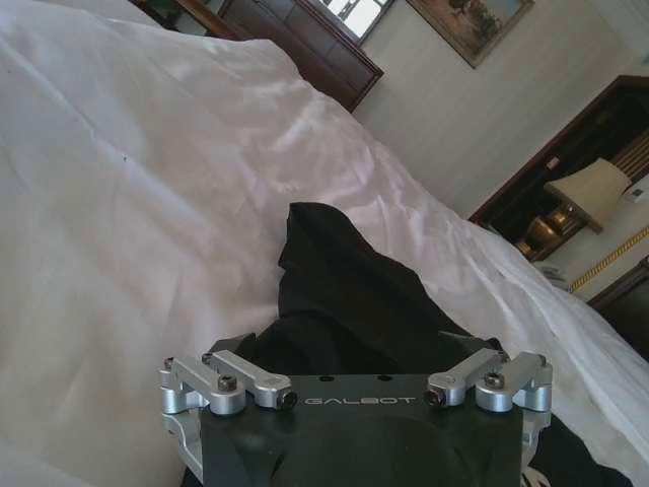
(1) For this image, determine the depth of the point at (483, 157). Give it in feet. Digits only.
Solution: 11.7
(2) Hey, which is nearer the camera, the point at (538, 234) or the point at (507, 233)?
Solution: point at (538, 234)
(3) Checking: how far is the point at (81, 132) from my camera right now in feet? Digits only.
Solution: 0.8
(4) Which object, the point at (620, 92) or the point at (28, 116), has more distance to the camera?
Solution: point at (620, 92)
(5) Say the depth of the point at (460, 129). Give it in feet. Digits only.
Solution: 11.4
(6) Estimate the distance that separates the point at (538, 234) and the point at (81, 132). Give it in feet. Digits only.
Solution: 8.8
